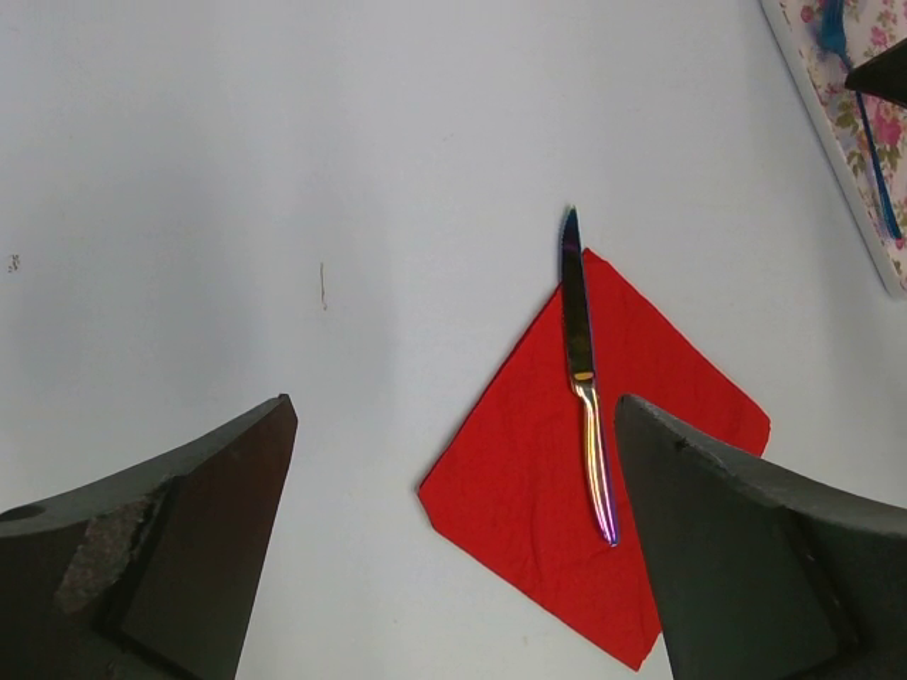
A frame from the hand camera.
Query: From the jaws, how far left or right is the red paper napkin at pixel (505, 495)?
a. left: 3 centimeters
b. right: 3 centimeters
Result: b.
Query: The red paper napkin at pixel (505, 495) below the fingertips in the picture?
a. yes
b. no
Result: a.
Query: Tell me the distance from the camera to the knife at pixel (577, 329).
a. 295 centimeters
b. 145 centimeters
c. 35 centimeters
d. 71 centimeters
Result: c.
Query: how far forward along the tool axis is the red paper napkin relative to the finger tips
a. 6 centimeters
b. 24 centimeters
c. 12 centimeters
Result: a.
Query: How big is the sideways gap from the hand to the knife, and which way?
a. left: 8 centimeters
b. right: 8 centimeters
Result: b.
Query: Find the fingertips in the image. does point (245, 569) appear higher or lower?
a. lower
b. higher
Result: a.
